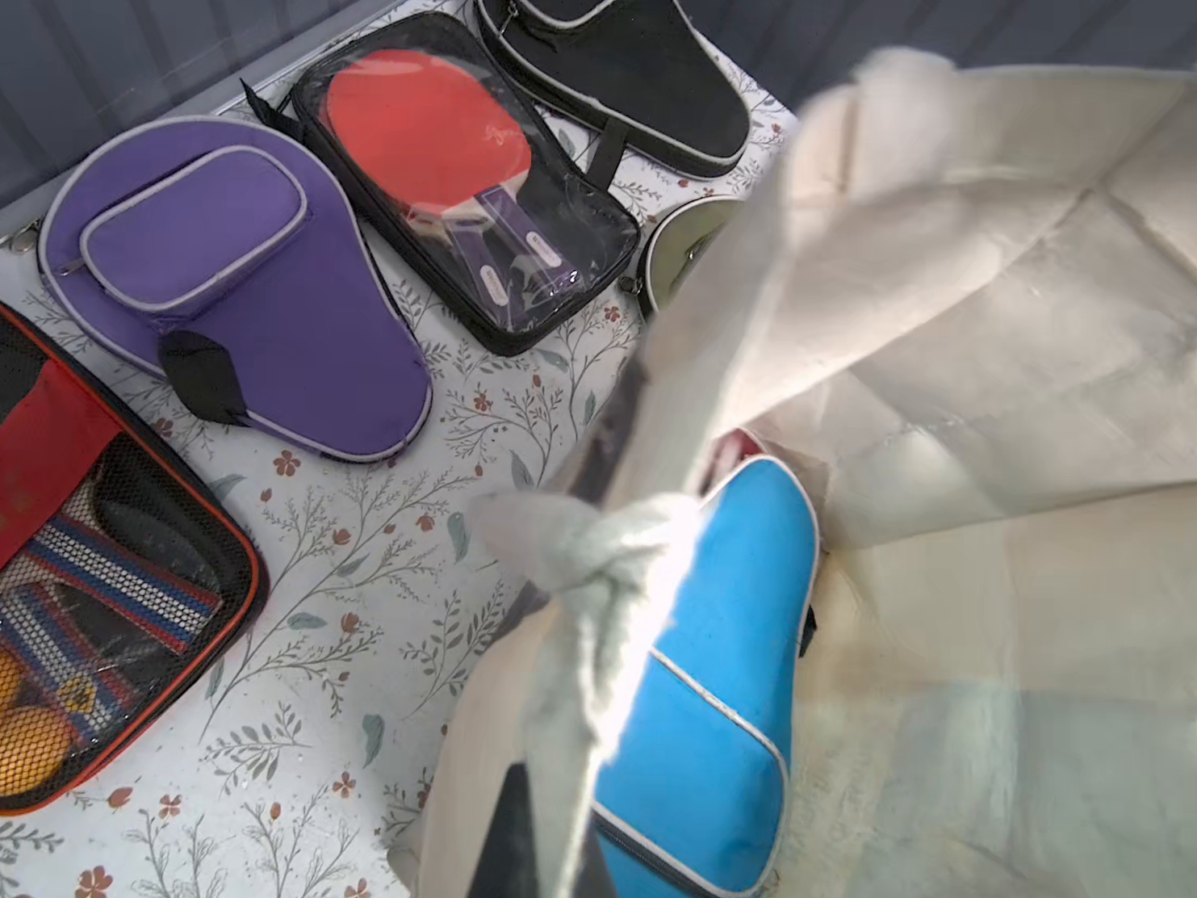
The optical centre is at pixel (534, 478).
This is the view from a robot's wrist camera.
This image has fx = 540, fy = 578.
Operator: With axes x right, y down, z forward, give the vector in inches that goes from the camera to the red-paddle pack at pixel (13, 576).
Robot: (-11.0, 1.8, 11.4)
